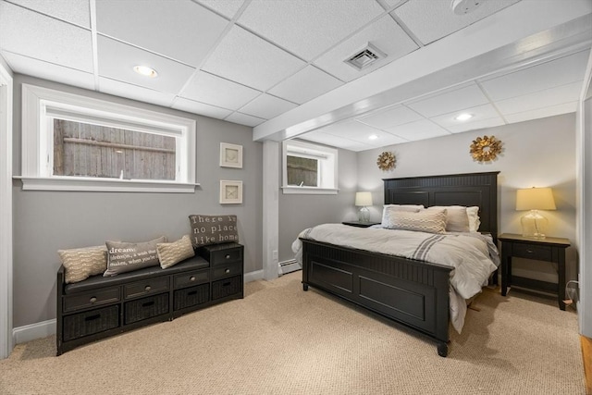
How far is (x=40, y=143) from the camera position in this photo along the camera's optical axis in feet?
7.52

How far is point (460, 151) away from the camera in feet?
12.9

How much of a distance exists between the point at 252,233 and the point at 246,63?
2393 mm

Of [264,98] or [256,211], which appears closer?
[264,98]

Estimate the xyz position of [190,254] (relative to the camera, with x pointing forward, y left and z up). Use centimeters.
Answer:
(277, 121, -66)

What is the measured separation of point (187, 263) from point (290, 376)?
1.61m

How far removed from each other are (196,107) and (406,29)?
7.71 feet

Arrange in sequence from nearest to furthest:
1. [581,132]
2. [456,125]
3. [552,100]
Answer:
[581,132]
[552,100]
[456,125]

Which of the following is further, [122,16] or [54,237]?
[54,237]

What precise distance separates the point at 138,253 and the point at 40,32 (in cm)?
184

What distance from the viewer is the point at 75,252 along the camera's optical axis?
7.09ft

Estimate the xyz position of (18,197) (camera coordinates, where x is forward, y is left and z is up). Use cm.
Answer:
(215, 246, 0)

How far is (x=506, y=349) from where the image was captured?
1976 mm

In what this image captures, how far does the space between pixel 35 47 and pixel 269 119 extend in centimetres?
222

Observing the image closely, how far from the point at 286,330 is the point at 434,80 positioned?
98.1 inches

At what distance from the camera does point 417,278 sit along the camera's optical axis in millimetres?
2104

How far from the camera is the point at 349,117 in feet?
8.75

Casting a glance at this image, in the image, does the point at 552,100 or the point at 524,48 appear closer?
the point at 524,48

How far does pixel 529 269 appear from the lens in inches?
130

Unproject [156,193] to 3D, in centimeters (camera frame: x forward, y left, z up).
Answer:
(286, 165, 4)

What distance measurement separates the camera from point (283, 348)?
2014mm

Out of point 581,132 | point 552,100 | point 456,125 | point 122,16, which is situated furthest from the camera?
point 456,125

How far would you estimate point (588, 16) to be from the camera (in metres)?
1.27
